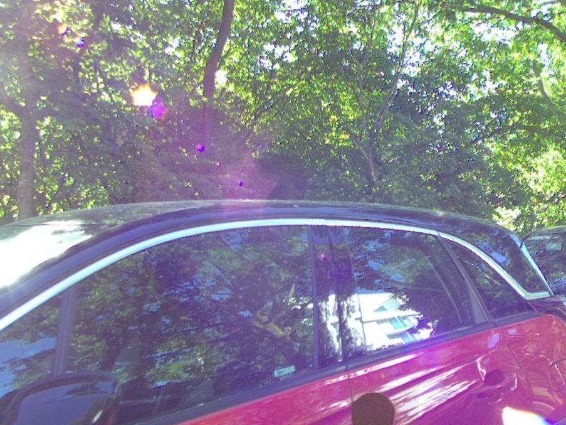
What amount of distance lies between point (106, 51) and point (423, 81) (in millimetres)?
6697

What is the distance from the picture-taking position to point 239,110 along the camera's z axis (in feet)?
35.2

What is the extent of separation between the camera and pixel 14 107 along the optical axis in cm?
583

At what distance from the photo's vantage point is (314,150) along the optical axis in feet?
40.2

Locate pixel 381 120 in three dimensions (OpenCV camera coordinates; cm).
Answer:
(162, -145, 1023)

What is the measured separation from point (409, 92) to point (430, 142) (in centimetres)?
306

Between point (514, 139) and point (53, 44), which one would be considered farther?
point (514, 139)

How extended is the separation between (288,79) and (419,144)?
2.79 m

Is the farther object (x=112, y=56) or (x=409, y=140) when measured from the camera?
(x=409, y=140)

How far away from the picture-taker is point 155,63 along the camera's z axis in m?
5.84

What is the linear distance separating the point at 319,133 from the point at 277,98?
149cm

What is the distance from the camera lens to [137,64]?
16.1ft

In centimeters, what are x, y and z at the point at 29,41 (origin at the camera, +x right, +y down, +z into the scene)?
(-189, -122, 463)

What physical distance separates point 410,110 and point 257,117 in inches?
102

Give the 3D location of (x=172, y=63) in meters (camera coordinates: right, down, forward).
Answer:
(-1.06, -1.38, 5.98)

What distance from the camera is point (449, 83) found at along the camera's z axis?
10.4 meters

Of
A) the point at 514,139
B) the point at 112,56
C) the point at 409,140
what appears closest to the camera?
the point at 112,56

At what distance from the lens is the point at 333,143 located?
40.0ft

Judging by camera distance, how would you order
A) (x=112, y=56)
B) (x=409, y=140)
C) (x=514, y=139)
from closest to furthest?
(x=112, y=56) → (x=409, y=140) → (x=514, y=139)

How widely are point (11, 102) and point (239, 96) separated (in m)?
4.67

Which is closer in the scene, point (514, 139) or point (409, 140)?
point (409, 140)

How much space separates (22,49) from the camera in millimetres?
4703

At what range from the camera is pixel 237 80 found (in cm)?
1054
